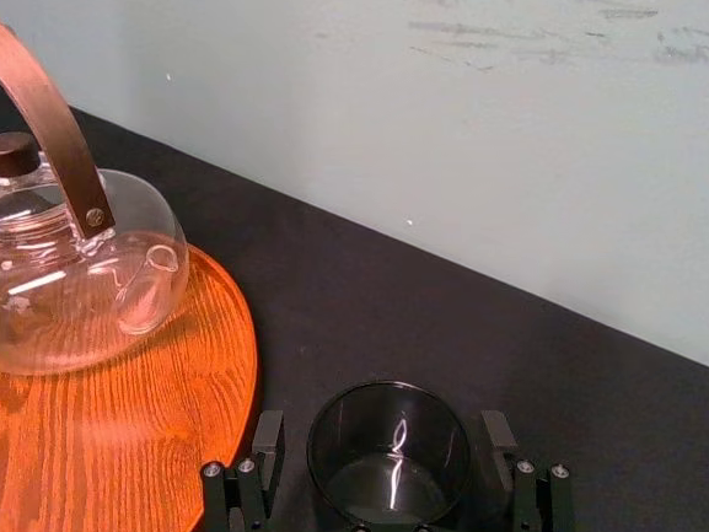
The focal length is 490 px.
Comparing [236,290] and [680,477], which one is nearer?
[680,477]

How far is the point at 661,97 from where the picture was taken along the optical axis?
25.7 cm

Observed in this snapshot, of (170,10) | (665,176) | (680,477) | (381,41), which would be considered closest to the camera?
(680,477)

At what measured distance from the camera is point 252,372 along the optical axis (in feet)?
0.920

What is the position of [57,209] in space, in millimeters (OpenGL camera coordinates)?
(-159, 30, -261)

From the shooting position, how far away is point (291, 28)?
0.383 m

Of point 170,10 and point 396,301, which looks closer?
point 396,301

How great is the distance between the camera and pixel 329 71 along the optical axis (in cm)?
38.0

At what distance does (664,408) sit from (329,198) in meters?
0.305

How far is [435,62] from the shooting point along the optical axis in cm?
32.4

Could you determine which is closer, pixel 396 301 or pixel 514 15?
pixel 514 15

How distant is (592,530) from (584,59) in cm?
24.7

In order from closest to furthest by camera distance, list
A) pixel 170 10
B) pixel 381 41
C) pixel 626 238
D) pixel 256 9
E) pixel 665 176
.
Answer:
1. pixel 665 176
2. pixel 626 238
3. pixel 381 41
4. pixel 256 9
5. pixel 170 10

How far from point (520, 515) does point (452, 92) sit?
26.9 centimetres

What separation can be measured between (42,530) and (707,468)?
0.327 m

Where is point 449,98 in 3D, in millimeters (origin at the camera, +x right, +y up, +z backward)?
(65, 114, -331)

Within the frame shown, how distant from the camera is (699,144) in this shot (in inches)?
10.11

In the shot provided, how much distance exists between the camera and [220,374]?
291 mm

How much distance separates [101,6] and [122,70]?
63 millimetres

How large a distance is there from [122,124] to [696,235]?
2.007ft

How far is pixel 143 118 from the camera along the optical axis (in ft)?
1.890

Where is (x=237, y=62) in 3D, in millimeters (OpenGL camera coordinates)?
(-104, 181, -436)

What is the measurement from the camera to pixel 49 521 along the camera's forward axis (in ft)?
0.731
